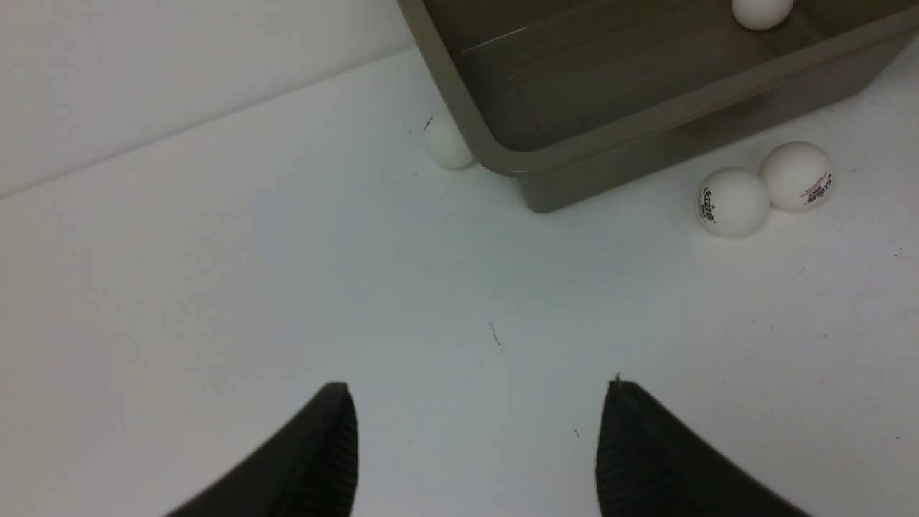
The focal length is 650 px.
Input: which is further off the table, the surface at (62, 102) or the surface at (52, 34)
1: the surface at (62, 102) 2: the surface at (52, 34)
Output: 2: the surface at (52, 34)
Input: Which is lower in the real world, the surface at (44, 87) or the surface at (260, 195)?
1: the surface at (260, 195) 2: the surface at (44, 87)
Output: 1: the surface at (260, 195)
